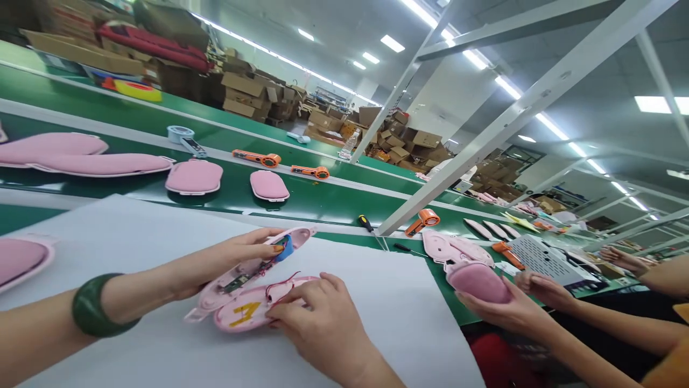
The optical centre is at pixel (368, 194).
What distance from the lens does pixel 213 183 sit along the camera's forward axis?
18.24 inches

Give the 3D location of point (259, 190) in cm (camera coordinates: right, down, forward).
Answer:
(-32.3, -1.5, 50.7)

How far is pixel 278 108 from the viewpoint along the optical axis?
3507mm

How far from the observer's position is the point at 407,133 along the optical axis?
12.510ft

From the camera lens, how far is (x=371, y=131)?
3.300ft

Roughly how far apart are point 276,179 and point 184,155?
36.1cm

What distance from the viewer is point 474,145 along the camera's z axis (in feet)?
1.225

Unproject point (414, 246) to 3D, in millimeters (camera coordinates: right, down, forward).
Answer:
(181, 266, 657)

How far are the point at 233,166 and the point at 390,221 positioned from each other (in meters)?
0.605

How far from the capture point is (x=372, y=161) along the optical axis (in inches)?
67.94

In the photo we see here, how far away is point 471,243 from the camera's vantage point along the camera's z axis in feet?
2.422

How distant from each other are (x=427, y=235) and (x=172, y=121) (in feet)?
4.016

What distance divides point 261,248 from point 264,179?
392 mm

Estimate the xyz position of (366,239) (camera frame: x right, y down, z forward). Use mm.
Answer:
(-3, 189, 540)

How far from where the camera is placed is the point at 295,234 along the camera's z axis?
1.054 feet

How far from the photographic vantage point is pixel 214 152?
60.1 centimetres
